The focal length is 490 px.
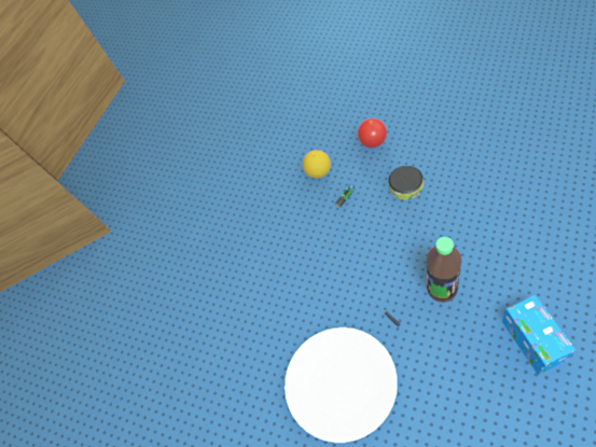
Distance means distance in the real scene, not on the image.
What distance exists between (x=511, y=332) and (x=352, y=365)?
1.092 feet

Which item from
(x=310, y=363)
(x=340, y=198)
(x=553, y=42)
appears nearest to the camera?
(x=310, y=363)

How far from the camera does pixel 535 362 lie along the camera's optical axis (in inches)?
35.77

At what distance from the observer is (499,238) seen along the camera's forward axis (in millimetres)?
1093

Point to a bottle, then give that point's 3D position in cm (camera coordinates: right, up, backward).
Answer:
(443, 270), at (28.1, -9.1, -92.5)

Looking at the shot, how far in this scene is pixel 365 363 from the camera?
1013 millimetres

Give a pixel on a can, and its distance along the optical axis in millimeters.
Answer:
[405, 182], 1190 millimeters

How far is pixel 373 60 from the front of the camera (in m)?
1.486

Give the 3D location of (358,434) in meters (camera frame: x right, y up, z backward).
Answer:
(0.118, -0.412, -0.930)

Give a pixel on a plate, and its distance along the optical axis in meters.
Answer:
(341, 385), 1.002 meters

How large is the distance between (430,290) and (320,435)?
37.5 centimetres

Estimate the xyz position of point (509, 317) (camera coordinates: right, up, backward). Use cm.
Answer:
(41.9, -18.5, -93.9)

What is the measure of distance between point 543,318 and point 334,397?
1.454 ft

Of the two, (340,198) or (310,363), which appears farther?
(340,198)

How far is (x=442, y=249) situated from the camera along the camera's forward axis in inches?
35.07

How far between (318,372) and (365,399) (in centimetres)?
11.6

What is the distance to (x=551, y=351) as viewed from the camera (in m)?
0.872

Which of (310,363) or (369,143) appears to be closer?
(310,363)

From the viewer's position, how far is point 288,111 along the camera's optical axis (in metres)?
1.457

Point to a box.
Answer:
(537, 335)

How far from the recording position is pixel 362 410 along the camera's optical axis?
37.93 inches
